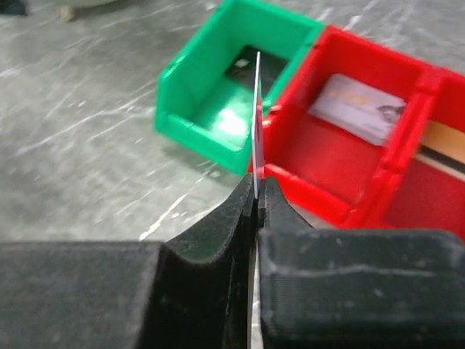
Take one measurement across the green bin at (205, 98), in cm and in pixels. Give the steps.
Actual span ≈ 18.3 cm
Opposite edges: (189, 148), (268, 3)
Span in pixels = sqrt((268 - 189)^2 + (148 - 3)^2) = 165 px
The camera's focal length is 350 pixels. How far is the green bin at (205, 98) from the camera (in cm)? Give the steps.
Distance from the camera = focal length * actual span / span in pixels = 350 * 18.3 / 165 = 38.8 cm
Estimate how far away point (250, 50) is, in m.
0.46
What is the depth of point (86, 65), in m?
0.47
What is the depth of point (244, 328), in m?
0.08
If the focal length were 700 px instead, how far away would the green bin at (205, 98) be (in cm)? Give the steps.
Distance from the camera = focal length * actual span / span in pixels = 700 * 18.3 / 165 = 77.6 cm
